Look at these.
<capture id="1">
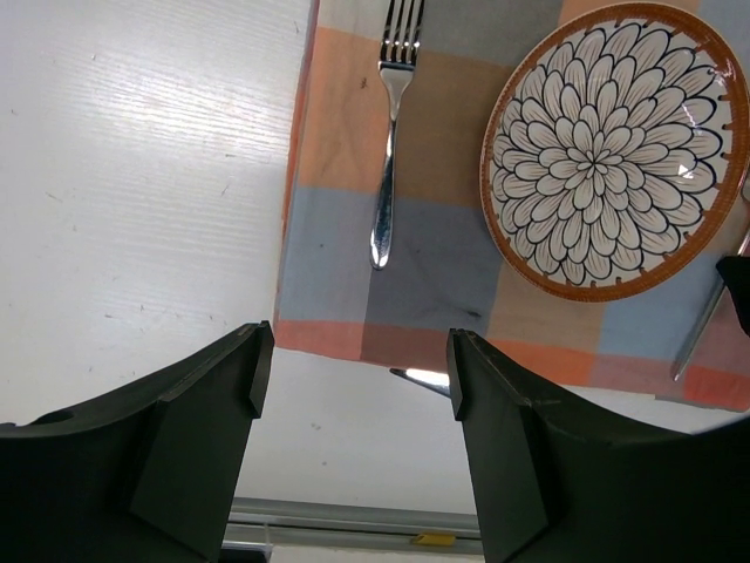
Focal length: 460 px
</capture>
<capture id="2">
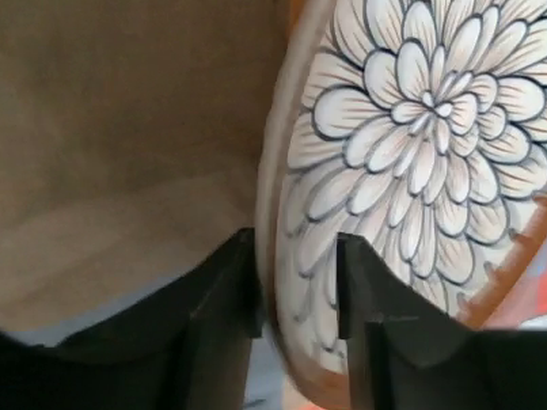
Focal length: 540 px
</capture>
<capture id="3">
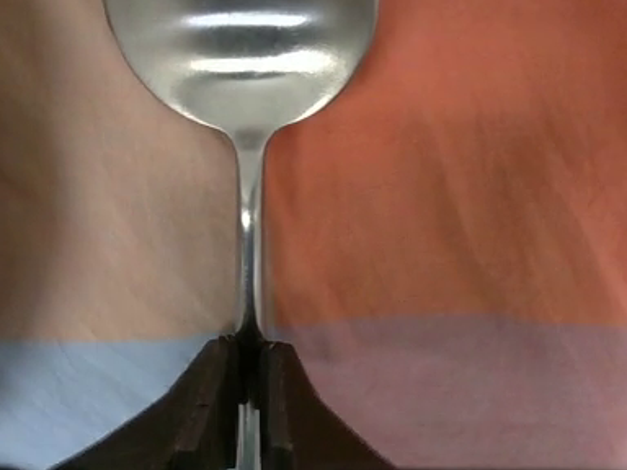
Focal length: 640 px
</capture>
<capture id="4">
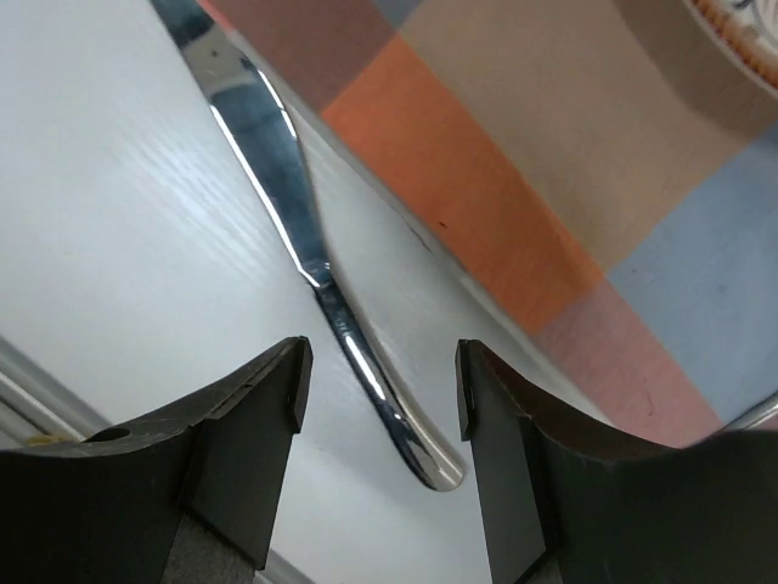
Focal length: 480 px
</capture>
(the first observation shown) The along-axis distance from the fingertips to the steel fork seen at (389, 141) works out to 20.7 cm.
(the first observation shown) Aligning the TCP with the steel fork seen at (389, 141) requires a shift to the right.
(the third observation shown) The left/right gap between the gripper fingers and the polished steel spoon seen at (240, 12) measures 0.1 cm to the left.
